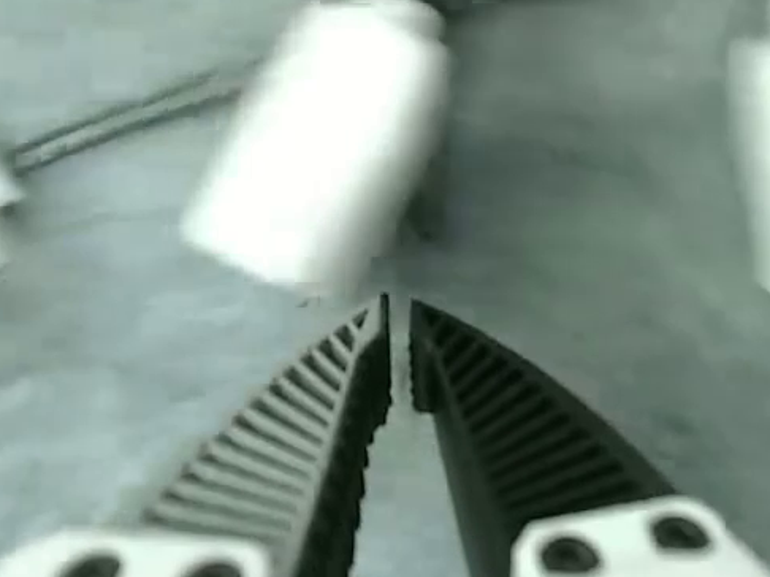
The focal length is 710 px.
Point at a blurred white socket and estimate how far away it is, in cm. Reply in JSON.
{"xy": [322, 143], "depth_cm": 11.8}
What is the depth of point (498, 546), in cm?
7.8
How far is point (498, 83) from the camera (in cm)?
14.6
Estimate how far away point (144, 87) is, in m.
0.148
